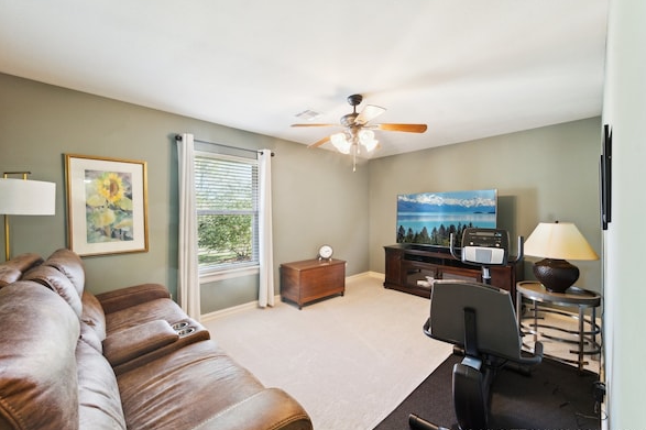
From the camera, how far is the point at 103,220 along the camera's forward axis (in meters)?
2.72

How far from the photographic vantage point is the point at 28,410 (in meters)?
0.59

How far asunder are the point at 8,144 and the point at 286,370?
120 inches

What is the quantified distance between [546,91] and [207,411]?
3.66 metres

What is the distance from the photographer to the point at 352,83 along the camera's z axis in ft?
8.06

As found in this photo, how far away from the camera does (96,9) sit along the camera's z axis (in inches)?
61.4

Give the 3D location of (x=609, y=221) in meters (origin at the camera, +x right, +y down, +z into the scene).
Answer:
(1.43, 0.03, 1.43)

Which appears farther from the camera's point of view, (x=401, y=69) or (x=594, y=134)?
(x=594, y=134)

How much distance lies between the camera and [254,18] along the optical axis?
1648 mm

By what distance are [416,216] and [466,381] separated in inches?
131

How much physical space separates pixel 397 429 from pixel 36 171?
354cm

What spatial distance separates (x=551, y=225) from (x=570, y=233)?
14 cm

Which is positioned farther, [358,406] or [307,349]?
[307,349]

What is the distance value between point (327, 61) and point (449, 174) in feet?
10.9

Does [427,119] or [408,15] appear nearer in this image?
[408,15]

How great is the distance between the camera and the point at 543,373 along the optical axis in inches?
93.2

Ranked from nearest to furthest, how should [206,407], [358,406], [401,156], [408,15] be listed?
1. [206,407]
2. [408,15]
3. [358,406]
4. [401,156]

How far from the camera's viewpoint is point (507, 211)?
13.4 ft

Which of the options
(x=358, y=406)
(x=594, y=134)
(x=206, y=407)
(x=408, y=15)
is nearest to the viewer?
(x=206, y=407)

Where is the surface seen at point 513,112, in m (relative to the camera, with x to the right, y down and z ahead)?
(2.17, -1.17, 3.23)

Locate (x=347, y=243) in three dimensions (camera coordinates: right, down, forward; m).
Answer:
(0.45, 0.55, 5.33)

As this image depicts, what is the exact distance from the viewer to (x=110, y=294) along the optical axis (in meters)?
2.48

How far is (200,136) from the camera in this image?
3396 millimetres
